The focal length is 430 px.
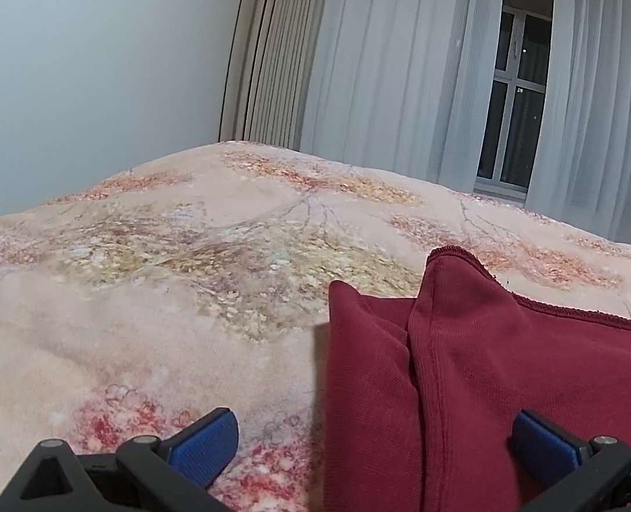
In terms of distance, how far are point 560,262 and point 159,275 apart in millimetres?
464

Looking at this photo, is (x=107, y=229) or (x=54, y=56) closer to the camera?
(x=107, y=229)

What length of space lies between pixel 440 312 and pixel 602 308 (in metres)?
0.230

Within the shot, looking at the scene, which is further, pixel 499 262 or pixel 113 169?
pixel 113 169

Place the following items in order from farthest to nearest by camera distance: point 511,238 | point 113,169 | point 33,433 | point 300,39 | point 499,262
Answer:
point 300,39 → point 113,169 → point 511,238 → point 499,262 → point 33,433

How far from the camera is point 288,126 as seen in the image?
8.710ft

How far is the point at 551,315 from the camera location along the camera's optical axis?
23.3 cm

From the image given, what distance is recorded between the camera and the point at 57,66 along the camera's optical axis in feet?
4.059

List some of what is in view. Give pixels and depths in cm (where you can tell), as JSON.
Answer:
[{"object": "dark red garment", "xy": [573, 386]}, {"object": "floral bedspread", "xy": [111, 282], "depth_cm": 22.5}, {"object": "dark window", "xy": [516, 84]}]

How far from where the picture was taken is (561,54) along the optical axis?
225.4 cm

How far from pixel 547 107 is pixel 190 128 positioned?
85.42 inches

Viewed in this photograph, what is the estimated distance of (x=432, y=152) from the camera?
2569 millimetres

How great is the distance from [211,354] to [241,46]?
2813 mm

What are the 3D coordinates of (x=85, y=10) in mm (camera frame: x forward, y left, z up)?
(1267, 897, 951)

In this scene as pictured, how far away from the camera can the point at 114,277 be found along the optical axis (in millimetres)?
230

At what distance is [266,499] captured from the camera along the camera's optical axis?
9.9 cm

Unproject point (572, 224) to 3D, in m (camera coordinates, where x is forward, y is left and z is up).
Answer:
(2.476, -1.672, 0.254)

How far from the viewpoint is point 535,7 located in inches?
100.18
